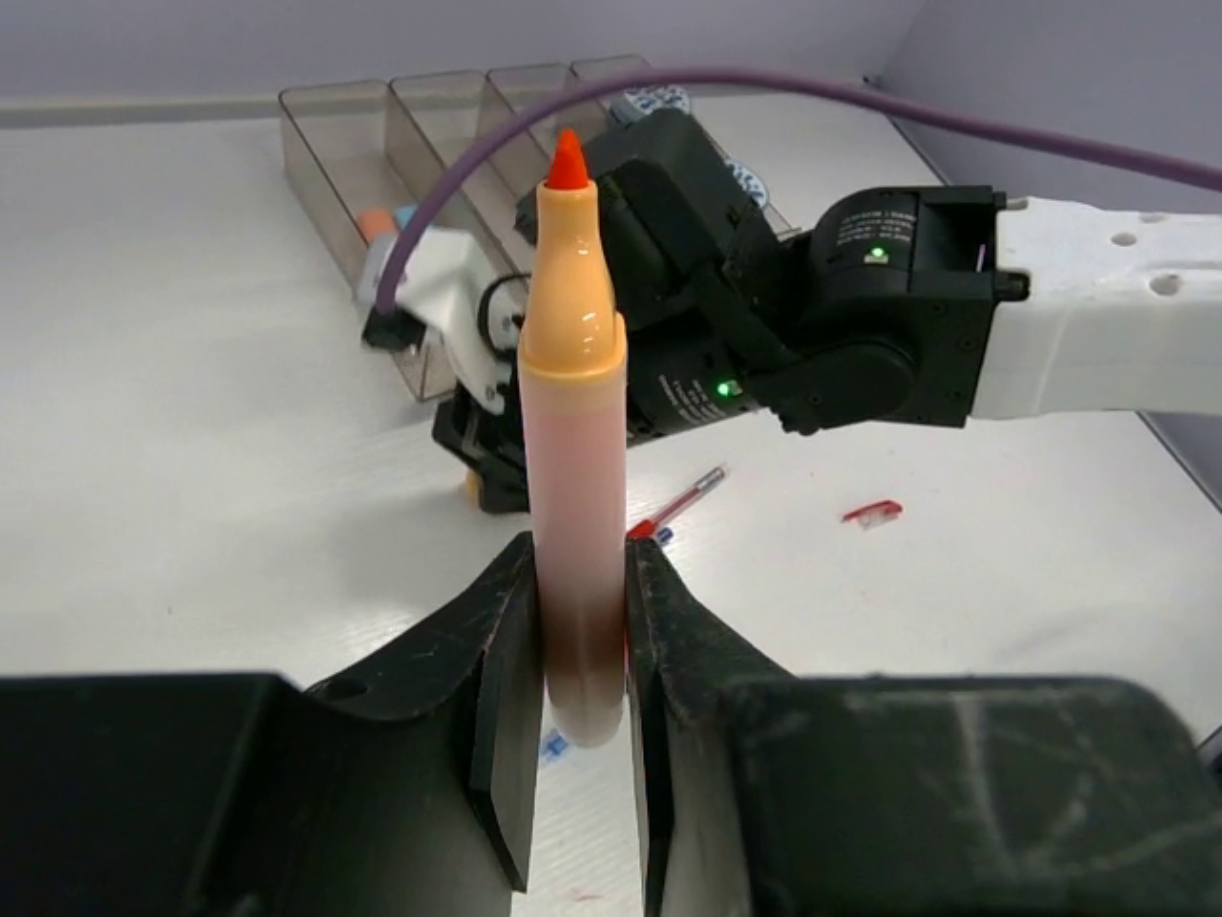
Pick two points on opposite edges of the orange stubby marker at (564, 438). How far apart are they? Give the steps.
Physical span ≈ 1.4 cm
Edge pixels: (523, 438), (624, 438)
Span in pixels = 624 − 523 = 101 px
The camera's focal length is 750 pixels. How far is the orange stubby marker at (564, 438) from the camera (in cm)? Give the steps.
Distance from the camera = focal length × physical span / span in pixels = 750 × 1.4 / 101 = 10.4 cm
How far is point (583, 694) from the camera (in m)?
0.130
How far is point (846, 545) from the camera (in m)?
0.513
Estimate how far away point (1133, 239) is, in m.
0.238
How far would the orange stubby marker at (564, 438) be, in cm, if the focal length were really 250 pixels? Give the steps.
Distance from the camera = focal length × physical span / span in pixels = 250 × 1.4 / 101 = 3.5 cm
